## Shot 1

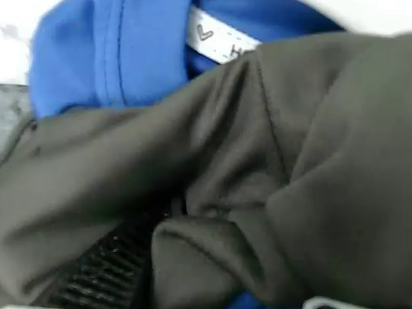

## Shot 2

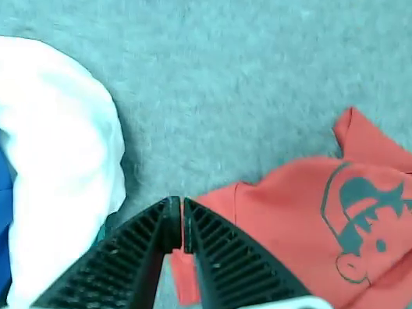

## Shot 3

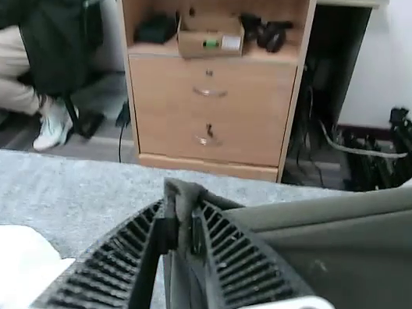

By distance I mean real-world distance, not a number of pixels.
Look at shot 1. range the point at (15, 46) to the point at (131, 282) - 0.108 meters
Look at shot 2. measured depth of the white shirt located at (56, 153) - 0.305 meters
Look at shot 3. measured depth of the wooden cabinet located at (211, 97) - 1.177 meters
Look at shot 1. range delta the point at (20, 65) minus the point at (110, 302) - 0.058 meters
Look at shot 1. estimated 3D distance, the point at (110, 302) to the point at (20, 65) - 0.105 meters
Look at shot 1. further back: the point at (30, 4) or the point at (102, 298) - the point at (30, 4)
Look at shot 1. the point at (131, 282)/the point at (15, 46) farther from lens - the point at (15, 46)
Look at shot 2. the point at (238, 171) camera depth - 0.373 meters
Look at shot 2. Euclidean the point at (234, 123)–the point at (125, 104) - 0.123 meters
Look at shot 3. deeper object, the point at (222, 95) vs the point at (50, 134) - the point at (50, 134)
